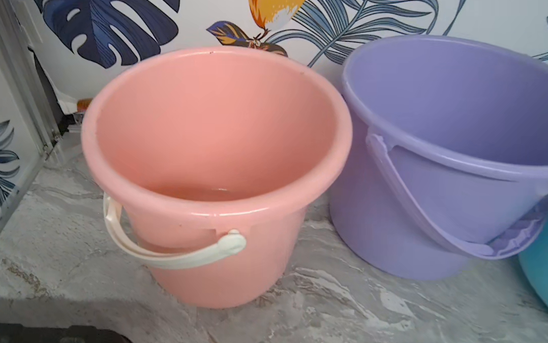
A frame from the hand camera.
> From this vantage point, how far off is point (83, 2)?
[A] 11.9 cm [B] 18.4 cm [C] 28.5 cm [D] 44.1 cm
D
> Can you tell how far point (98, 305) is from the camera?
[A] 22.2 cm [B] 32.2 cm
B
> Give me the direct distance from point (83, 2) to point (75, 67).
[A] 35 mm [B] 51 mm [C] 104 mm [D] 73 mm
C
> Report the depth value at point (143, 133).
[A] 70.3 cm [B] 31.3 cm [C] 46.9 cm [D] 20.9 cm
B
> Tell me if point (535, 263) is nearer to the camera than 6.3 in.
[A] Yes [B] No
B
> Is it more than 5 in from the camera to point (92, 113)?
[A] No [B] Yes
B
